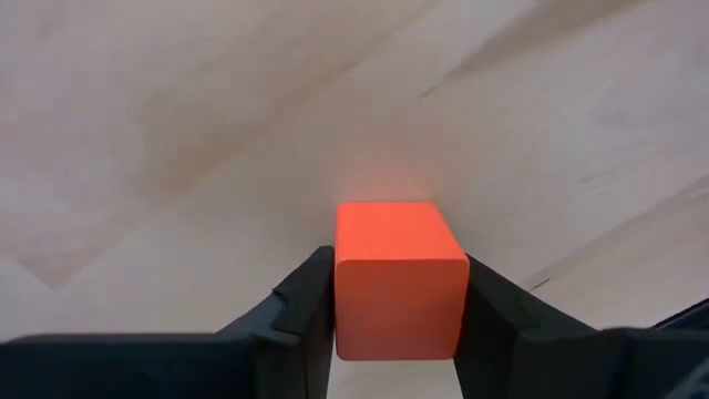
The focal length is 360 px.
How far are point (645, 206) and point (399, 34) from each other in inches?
3.71

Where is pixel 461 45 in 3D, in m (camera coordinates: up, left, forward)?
(0.039, -0.026, 0.089)

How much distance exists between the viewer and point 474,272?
8.7 cm

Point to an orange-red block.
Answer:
(399, 261)

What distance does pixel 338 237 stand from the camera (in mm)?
87

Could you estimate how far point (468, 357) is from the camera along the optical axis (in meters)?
0.08

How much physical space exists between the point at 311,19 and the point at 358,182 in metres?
0.04

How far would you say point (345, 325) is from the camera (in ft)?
0.27

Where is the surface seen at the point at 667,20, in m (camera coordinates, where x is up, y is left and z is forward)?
(0.046, -0.079, 0.090)

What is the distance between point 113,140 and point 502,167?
0.347 feet

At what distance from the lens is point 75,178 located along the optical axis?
0.10 m

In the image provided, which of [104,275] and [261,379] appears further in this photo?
[104,275]

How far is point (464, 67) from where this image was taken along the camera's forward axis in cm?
9.1

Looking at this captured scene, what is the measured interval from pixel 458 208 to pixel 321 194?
4.1 cm

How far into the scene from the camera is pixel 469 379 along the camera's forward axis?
0.263 feet

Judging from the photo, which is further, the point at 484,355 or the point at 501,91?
the point at 501,91

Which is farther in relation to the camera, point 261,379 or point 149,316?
point 149,316

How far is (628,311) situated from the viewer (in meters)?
0.13
